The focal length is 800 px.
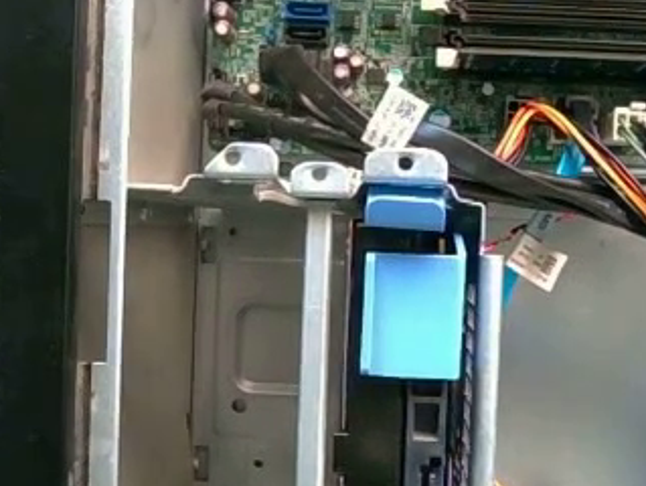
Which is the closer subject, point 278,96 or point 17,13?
point 17,13

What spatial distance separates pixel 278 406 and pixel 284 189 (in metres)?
0.17

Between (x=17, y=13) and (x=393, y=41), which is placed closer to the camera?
(x=17, y=13)

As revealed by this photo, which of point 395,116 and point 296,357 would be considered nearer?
point 395,116

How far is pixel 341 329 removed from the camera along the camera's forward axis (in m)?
0.17

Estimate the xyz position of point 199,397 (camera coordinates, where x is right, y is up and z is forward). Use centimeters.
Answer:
(-4.8, -6.2, 32.4)

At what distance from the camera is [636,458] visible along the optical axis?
12.45 inches

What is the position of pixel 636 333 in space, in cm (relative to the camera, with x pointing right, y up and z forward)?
(12.8, -3.7, 31.6)

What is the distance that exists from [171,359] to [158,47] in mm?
108

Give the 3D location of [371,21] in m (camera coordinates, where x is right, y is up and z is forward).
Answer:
(0.019, 0.084, 0.304)

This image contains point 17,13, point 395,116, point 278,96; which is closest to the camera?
point 17,13

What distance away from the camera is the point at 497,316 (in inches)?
6.98

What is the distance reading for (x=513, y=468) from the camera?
1.050 ft

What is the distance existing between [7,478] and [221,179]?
0.235 ft

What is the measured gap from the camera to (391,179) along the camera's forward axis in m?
0.17

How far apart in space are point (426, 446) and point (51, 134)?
0.322ft

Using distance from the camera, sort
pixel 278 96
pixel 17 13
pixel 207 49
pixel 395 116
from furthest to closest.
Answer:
pixel 207 49 → pixel 278 96 → pixel 395 116 → pixel 17 13

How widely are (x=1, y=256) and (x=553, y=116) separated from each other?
0.597ft

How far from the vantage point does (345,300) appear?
17.3 cm

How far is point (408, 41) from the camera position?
30.3 cm

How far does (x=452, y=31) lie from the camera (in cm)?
29.1

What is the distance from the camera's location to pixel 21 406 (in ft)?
0.51

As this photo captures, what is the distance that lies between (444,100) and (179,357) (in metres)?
0.14
